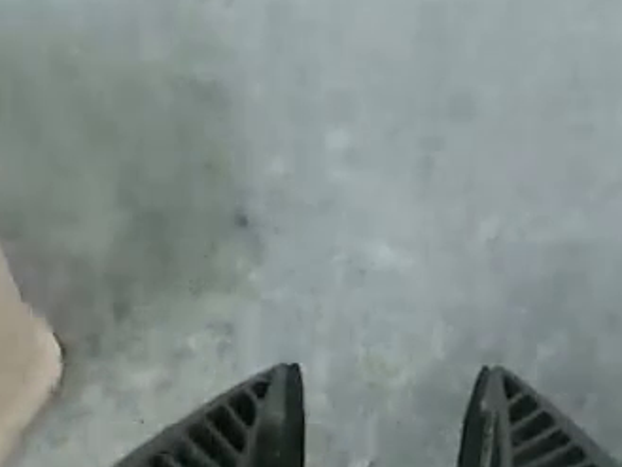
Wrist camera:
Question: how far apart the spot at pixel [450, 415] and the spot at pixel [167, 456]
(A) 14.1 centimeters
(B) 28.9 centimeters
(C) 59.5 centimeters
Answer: (A)

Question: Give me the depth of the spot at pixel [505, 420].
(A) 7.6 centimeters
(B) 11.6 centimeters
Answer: (B)

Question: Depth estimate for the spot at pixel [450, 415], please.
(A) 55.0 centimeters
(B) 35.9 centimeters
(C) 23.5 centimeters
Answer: (C)

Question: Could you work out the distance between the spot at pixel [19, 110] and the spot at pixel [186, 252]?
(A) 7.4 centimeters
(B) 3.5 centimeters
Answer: (A)

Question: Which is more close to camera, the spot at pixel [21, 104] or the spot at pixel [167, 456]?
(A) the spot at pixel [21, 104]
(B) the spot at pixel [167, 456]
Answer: (B)

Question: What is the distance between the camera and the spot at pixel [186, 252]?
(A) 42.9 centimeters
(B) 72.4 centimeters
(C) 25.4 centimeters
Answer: (C)

